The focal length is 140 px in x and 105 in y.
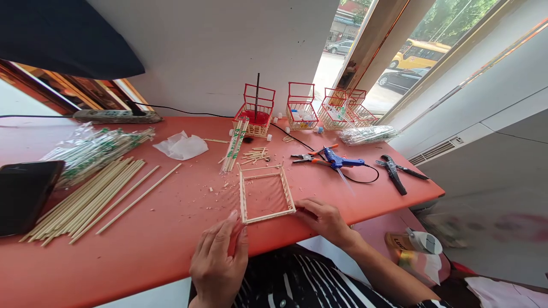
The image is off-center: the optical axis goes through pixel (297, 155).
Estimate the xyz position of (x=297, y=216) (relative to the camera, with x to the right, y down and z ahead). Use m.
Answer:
(-0.001, 0.169, 0.285)

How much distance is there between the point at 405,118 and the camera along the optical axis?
1.02 m

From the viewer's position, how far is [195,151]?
0.38m

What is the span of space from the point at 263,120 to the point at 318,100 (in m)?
0.32

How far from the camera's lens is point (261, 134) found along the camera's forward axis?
1.477 ft

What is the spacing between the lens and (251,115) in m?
0.46

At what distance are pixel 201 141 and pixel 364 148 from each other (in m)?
0.56

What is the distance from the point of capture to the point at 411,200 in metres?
0.40

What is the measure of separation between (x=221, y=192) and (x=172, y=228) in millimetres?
109

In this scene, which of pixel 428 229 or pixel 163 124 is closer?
pixel 163 124

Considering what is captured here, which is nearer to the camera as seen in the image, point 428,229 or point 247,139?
point 247,139

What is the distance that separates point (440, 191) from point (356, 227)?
0.42 metres

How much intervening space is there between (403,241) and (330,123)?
0.68 metres

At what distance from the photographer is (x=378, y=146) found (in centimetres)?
57.7

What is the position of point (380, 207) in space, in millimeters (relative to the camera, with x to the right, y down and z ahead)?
(216, 182, 359)

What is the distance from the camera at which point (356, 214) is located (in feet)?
1.11

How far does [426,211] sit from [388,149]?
2.712 feet

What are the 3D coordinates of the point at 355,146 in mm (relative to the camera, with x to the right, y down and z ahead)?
(226, -46, 540)

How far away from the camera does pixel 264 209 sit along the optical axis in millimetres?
304

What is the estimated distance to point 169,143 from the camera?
0.39 meters
